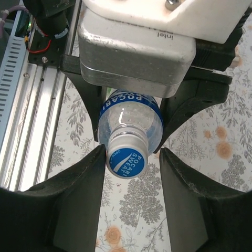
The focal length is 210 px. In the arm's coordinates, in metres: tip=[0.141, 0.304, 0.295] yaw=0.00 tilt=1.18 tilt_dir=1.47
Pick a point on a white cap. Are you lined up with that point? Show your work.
White cap: at (127, 156)
Where the gripper would land, going straight down: (132, 151)
Offset right in the picture ≈ -0.005 m
Offset up in the picture ≈ -0.005 m
Picture right, in the arm's axes = (cos(yaw), sin(yaw)) = (cos(0.00), sin(0.00)) = (1.000, 0.000)
Picture up, in the arm's axes = (-sin(yaw), cos(yaw)) = (0.000, 1.000)
Move = offset right · picture right + offset up · picture up = -0.005 · (1.000, 0.000) + (-0.005) · (0.000, 1.000) = (-0.005, -0.005) m
New position = tip + move = (0.141, 0.304) + (-0.005, -0.005) = (0.136, 0.299) m
Length of the move = √((-0.005)² + (-0.005)²) = 0.007 m
Lined up (within 0.02 m)? 0.007 < 0.02, so yes
